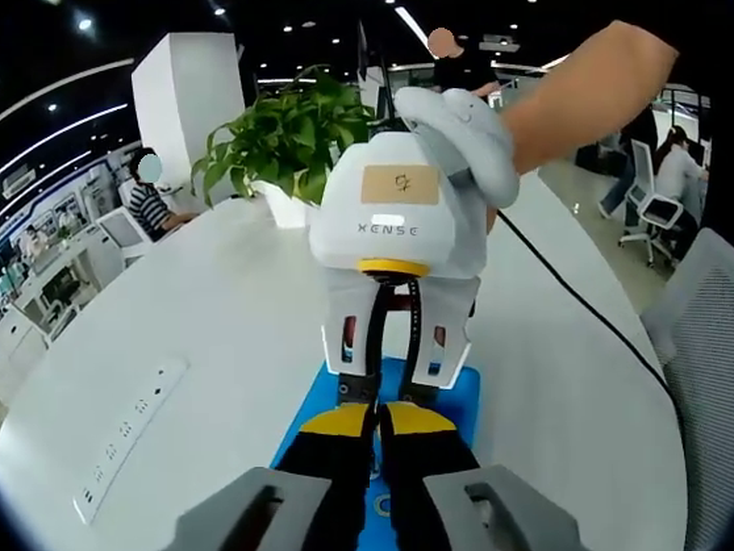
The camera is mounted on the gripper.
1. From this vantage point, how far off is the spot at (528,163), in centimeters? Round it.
17cm
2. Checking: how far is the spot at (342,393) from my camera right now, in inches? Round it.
6in
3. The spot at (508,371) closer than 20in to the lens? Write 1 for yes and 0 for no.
1
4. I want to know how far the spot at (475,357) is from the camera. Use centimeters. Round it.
26cm
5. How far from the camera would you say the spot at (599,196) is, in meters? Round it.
2.51m
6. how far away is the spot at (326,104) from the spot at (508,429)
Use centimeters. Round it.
59cm
